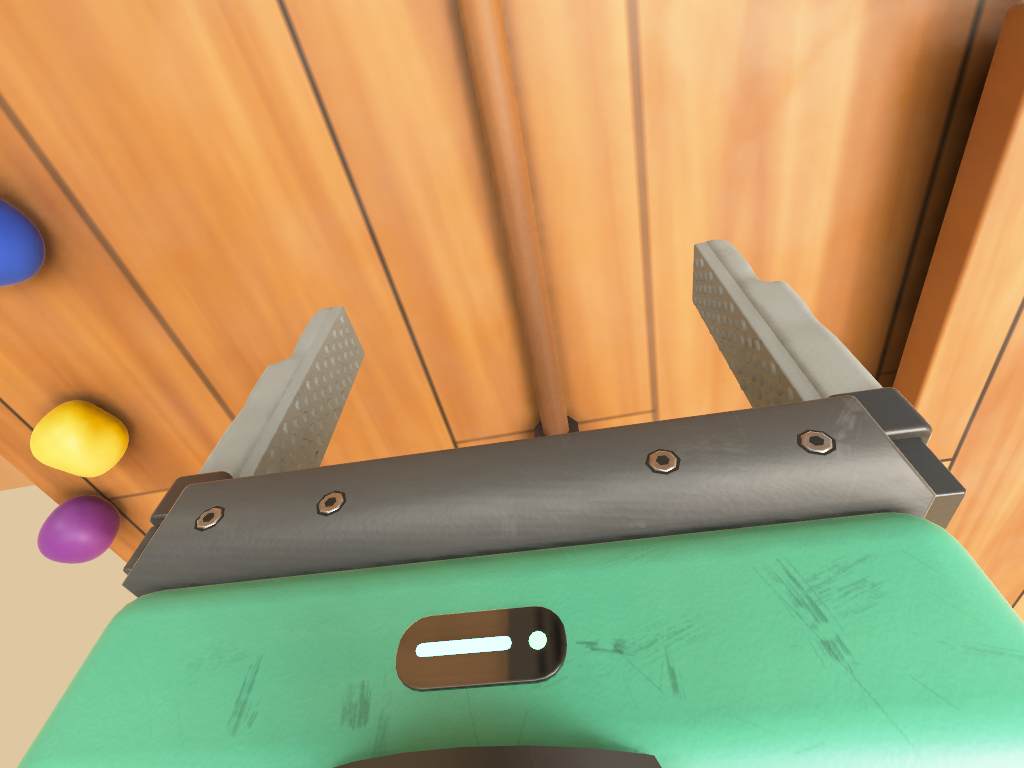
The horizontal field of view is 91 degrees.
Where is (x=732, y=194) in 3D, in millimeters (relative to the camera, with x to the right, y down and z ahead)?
(103, -88, 234)

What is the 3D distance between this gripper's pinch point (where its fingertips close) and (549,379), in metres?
0.114

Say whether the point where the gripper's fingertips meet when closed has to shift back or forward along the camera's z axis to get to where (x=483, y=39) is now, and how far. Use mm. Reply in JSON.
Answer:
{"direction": "forward", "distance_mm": 21}

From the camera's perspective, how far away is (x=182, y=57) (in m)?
0.201

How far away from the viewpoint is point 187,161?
0.735 ft

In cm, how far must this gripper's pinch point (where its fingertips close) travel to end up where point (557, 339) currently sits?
12.1

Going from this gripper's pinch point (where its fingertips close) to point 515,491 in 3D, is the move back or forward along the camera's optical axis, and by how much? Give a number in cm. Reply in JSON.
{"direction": "back", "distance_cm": 9.0}

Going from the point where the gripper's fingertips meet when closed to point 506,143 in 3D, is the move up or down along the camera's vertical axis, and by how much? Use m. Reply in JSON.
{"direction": "up", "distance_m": 0.072}

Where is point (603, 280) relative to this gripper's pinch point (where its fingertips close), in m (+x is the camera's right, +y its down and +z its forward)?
(0.046, -0.027, 0.097)

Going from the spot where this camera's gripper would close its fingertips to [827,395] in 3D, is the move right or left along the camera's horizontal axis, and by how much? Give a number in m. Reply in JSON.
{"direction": "right", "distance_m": 0.056}

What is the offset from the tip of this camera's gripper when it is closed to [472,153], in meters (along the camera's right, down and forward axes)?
(-0.019, -0.076, 0.060)

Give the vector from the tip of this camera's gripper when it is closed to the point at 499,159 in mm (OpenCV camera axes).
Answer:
(-7, -67, 46)

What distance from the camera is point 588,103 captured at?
211 millimetres

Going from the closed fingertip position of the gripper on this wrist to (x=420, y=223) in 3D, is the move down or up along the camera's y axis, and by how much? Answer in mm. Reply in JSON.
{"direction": "up", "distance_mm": 51}

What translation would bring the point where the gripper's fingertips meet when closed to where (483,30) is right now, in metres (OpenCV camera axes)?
(-0.012, -0.102, 0.019)

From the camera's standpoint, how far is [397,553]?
0.068 meters

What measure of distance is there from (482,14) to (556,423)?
0.637ft

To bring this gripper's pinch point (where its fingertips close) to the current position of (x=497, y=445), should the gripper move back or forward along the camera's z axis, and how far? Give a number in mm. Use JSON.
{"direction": "back", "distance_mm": 82}
